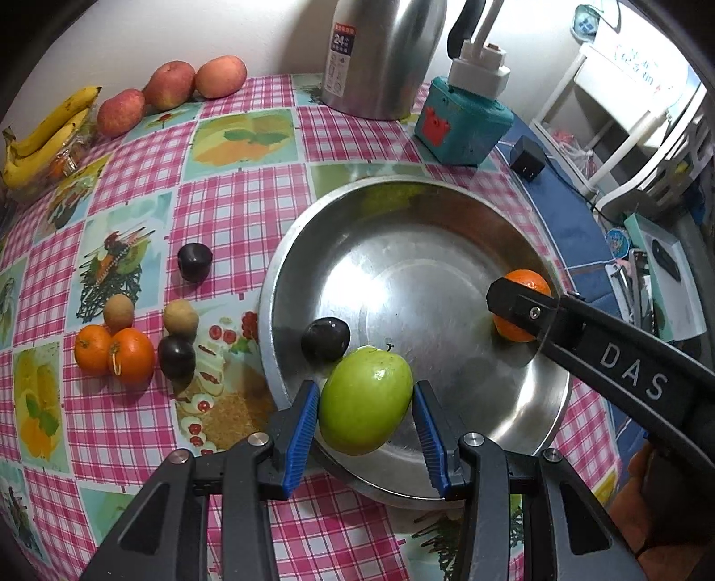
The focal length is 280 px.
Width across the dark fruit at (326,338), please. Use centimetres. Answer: 2.9 centimeters
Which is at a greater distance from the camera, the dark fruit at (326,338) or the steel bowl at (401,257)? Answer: the steel bowl
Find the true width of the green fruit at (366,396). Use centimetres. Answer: 3.5 centimeters
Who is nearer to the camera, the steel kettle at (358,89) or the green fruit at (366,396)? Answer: the green fruit
